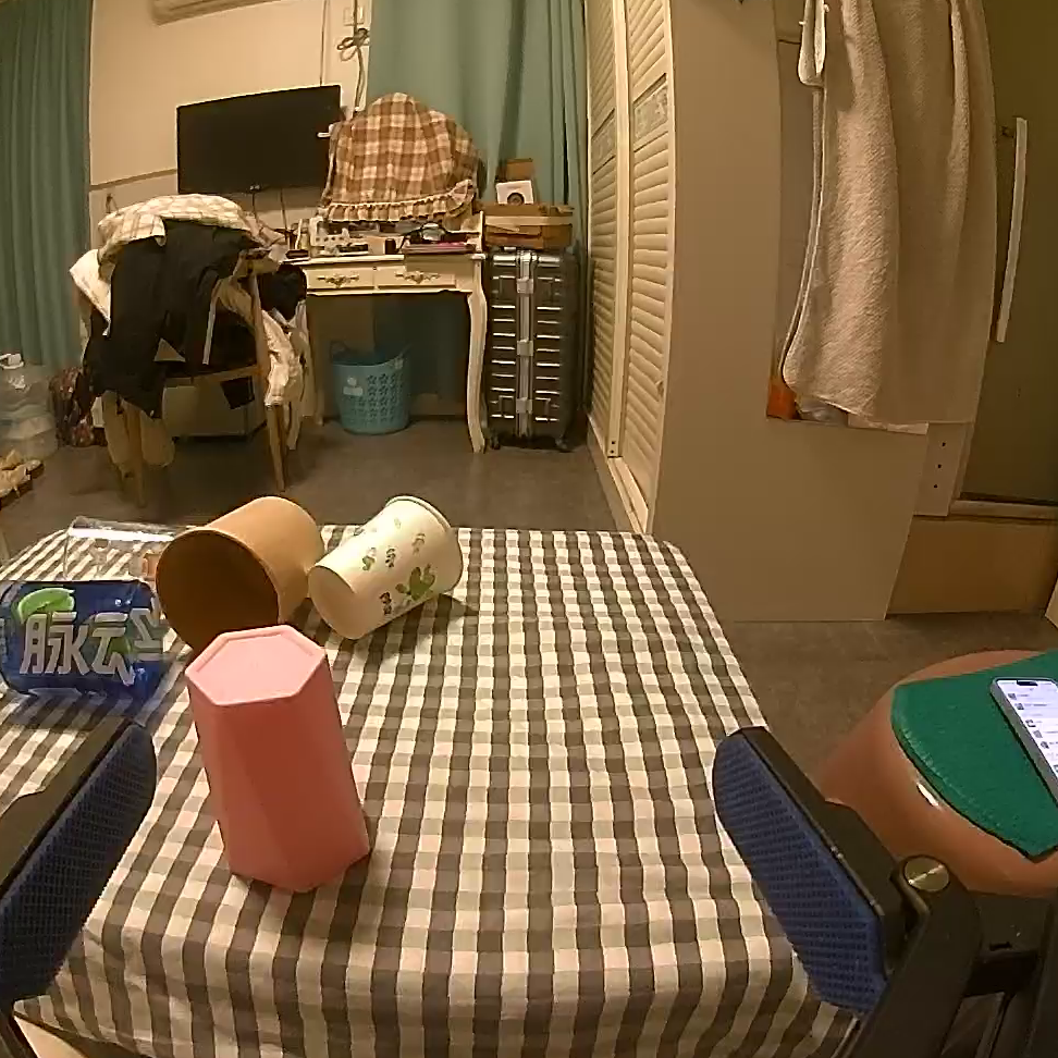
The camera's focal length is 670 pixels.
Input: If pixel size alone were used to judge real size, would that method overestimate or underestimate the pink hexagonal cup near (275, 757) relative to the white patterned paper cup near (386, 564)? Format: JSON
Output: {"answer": "overestimate"}
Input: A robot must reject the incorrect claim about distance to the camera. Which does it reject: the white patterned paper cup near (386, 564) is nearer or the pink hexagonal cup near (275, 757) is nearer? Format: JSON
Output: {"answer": "the white patterned paper cup is nearer"}
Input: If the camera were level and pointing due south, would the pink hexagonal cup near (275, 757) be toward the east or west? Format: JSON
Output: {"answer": "east"}
